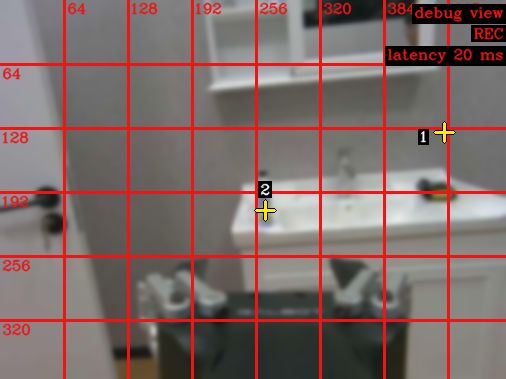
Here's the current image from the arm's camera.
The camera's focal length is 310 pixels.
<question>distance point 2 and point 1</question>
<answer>800 mm</answer>
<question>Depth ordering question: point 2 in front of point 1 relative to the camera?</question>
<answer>yes</answer>
